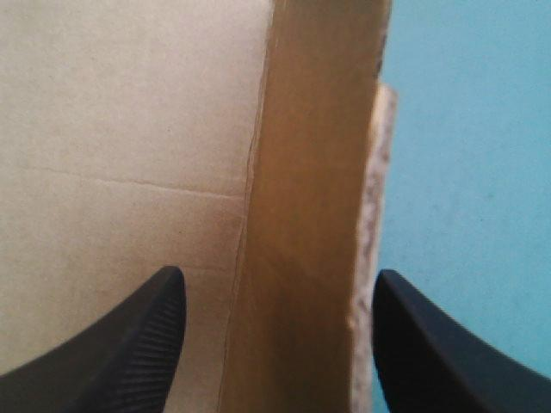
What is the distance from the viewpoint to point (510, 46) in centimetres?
18.3

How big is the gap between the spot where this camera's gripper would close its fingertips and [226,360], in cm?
5.9

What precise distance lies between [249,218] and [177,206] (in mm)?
28

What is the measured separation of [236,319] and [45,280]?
0.236ft

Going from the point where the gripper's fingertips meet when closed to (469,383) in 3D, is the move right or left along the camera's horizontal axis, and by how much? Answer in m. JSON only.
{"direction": "right", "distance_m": 0.030}

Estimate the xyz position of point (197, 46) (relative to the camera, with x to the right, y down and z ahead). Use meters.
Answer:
(-0.030, -0.054, 0.166)

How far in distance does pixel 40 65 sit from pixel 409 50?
0.474 feet

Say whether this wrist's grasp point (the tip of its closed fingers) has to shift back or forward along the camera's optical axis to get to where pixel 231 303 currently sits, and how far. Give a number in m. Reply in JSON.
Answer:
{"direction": "forward", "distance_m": 0.044}

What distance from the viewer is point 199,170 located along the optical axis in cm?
16.6

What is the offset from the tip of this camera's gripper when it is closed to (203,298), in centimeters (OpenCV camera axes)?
(-2.9, 1.1, 4.3)

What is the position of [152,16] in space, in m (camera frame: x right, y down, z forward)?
(-0.047, -0.065, 0.165)

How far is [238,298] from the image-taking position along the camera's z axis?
6.47 inches

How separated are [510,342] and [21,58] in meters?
0.225

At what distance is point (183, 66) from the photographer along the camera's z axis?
0.544 ft

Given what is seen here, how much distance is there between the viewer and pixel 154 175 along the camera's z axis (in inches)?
6.44

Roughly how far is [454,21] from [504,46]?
25 millimetres

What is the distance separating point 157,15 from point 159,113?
0.038m

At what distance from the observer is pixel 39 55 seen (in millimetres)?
160

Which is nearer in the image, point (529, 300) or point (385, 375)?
point (385, 375)

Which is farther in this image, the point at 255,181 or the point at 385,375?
the point at 255,181

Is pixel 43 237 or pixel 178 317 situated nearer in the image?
pixel 178 317

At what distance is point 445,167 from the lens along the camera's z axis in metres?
0.178

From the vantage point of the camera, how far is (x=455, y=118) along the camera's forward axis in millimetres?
179

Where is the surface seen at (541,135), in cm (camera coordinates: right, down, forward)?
(11.4, -2.2, 18.4)

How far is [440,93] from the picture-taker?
179 mm
